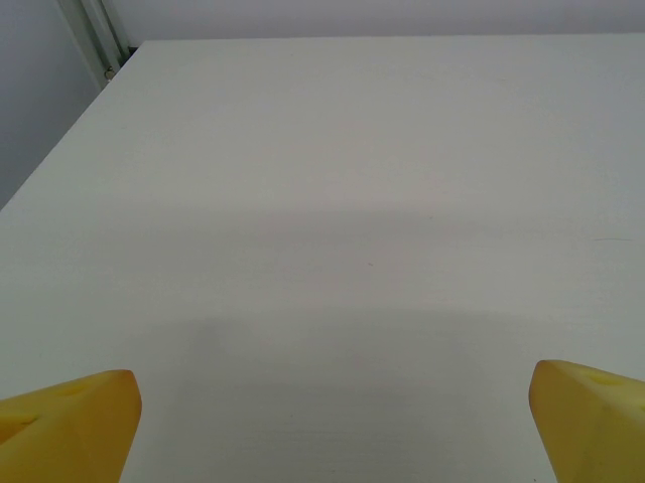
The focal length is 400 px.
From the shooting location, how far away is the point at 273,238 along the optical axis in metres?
0.22

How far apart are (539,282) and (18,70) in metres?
0.44

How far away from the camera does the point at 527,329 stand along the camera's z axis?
0.602 ft

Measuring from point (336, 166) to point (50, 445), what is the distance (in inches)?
8.79

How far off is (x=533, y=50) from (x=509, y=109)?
0.13 metres

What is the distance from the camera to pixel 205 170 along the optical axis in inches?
10.35

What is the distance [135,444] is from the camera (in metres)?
0.15

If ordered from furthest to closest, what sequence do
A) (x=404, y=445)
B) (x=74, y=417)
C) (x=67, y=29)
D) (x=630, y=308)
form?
1. (x=67, y=29)
2. (x=630, y=308)
3. (x=404, y=445)
4. (x=74, y=417)

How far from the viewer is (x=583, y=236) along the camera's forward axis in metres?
0.22

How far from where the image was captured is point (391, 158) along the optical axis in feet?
0.89

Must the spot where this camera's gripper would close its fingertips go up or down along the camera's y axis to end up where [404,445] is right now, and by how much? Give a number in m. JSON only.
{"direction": "down", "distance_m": 0.044}

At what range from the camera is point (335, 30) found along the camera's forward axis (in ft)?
1.42

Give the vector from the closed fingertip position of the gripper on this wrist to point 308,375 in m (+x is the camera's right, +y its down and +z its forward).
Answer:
(-0.006, 0.023, 0.076)

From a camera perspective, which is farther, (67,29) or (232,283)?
(67,29)

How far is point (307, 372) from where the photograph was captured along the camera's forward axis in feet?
0.56

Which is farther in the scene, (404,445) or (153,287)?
(153,287)

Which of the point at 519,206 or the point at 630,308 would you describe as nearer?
the point at 630,308

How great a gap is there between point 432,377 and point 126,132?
0.884 ft

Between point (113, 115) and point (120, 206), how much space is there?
11.4 cm

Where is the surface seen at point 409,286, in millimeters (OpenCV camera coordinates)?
(46, 23, 200)

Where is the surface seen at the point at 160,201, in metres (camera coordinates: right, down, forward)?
(-0.098, -0.025, 0.243)

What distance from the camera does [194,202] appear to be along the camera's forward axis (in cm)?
24.2

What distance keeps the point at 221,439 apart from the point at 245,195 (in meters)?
0.14

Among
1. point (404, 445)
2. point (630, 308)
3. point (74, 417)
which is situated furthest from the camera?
point (630, 308)

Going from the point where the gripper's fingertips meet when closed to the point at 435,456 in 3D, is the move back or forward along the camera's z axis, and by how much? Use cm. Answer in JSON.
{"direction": "forward", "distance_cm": 5.5}

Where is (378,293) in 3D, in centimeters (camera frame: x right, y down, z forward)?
(3.0, 2.6, 19.7)

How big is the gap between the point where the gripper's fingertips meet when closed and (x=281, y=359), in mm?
85
